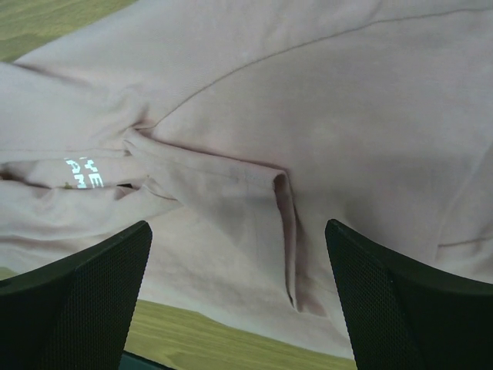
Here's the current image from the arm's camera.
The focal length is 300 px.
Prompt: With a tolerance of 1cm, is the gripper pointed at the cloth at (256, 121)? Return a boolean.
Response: false

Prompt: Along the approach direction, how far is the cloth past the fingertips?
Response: roughly 6.0cm

